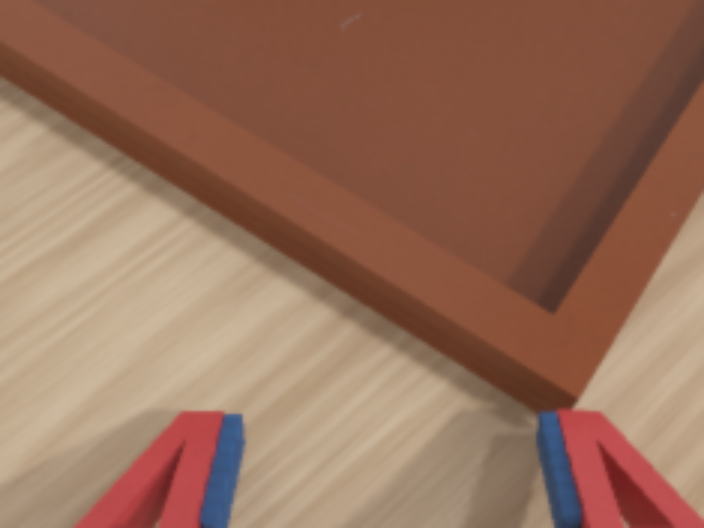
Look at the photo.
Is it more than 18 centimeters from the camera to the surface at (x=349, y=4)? No
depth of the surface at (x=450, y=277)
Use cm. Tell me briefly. Roughly 11.1 centimeters.
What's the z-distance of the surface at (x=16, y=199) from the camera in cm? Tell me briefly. It's about 12.5 centimeters away.
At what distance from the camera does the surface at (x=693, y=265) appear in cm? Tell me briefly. It's 12.4 centimeters away.
